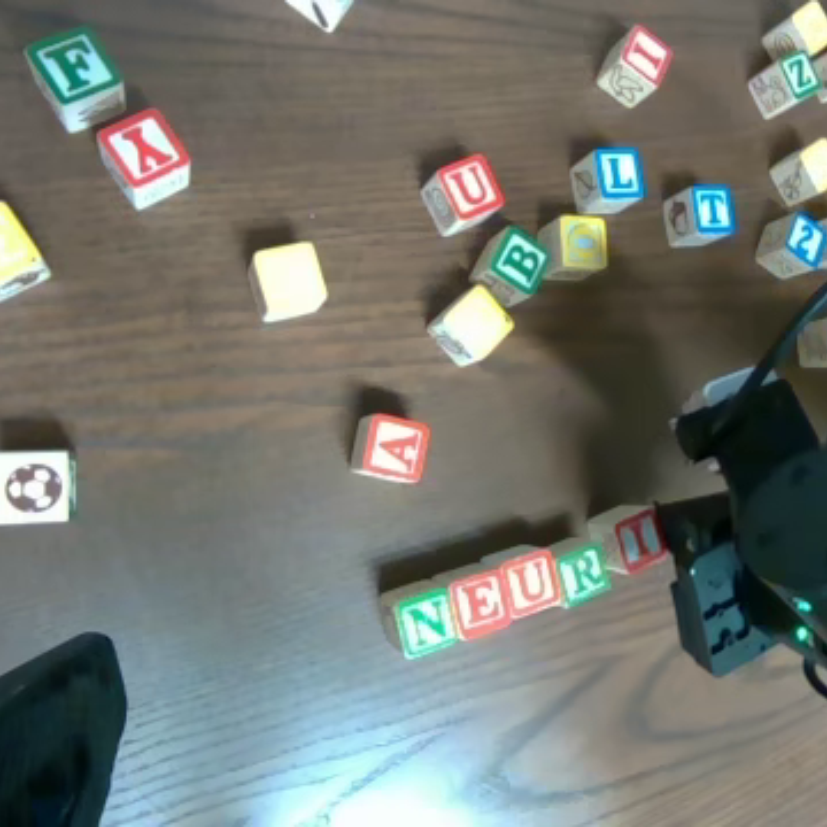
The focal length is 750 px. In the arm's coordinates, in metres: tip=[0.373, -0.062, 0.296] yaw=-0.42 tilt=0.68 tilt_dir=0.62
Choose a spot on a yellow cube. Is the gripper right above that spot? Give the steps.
Yellow cube: pixel (286, 279)
Going straight down, the gripper lands at: (242, 545)
Gap right in the picture: about 0.012 m
Gap up in the picture: about 0.131 m
Picture right, in the arm's axes = (cos(yaw), sin(yaw)) = (cos(-0.42), sin(-0.42)) = (0.913, -0.408)
Picture up, in the arm's axes = (-sin(yaw), cos(yaw)) = (0.408, 0.913)
Move = gap right * picture right + gap up * picture up = 0.012 * (0.913, -0.408) + 0.131 * (0.408, 0.913) = (0.064, 0.115) m
New position = tip + move = (0.373, -0.062) + (0.064, 0.115) = (0.437, 0.053) m
Length of the move = sqrt(0.064^2 + 0.115^2) = 0.132 m
Lined up (within 0.02 m)? 0.132 >= 0.02, so no
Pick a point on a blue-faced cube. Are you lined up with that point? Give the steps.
Blue-faced cube: pixel (607, 184)
Going straight down, the gripper lands at: (242, 545)
Gap right in the picture: about 0.192 m
Gap up in the picture: about 0.208 m
Picture right, in the arm's axes = (cos(yaw), sin(yaw)) = (cos(-0.42), sin(-0.42)) = (0.913, -0.408)
Picture up, in the arm's axes = (-sin(yaw), cos(yaw)) = (0.408, 0.913)
Move = gap right * picture right + gap up * picture up = 0.192 * (0.913, -0.408) + 0.208 * (0.408, 0.913) = (0.260, 0.112) m
New position = tip + move = (0.373, -0.062) + (0.260, 0.112) = (0.633, 0.050) m
Length of the move = sqrt(0.260^2 + 0.112^2) = 0.283 m
Lined up (within 0.02 m)? 0.283 >= 0.02, so no
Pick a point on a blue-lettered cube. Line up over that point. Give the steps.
Blue-lettered cube: pixel (699, 219)
Going straight down, the gripper lands at: (242, 545)
Gap right in the picture: about 0.258 m
Gap up in the picture: about 0.198 m
Picture right, in the arm's axes = (cos(yaw), sin(yaw)) = (cos(-0.42), sin(-0.42)) = (0.913, -0.408)
Picture up, in the arm's axes = (-sin(yaw), cos(yaw)) = (0.408, 0.913)
Move = gap right * picture right + gap up * picture up = 0.258 * (0.913, -0.408) + 0.198 * (0.408, 0.913) = (0.316, 0.076) m
New position = tip + move = (0.373, -0.062) + (0.316, 0.076) = (0.689, 0.014) m
Length of the move = sqrt(0.316^2 + 0.076^2) = 0.325 m
Already lined up (within 0.02 m)? 0.325 >= 0.02, so no
